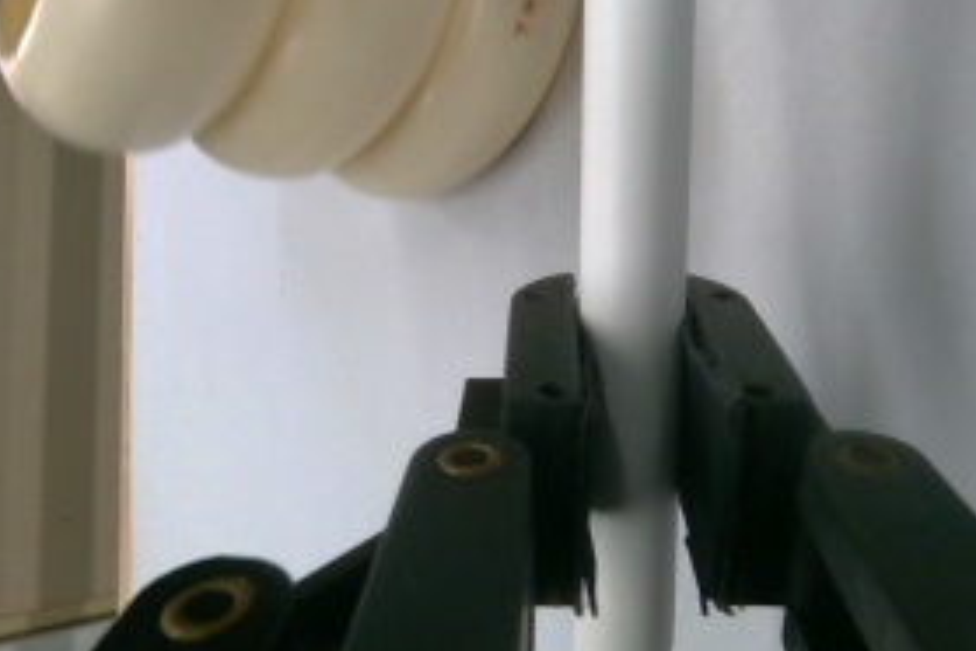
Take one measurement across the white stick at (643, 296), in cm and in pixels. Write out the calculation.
True size ~ 1.2 cm
Edges: (578, 295), (683, 298)
Apparent size = sqrt((683 - 578)**2 + (298 - 295)**2) = 105 px
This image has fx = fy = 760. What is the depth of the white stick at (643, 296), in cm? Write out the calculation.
Distance = focal length * true size / apparent size = 760 * 1.2 / 105 = 8.7 cm
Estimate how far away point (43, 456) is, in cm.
129.5
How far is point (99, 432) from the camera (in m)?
1.359
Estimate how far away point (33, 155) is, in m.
1.394
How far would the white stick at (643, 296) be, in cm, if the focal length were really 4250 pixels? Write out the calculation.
Distance = focal length * true size / apparent size = 4250 * 1.2 / 105 = 48.6 cm
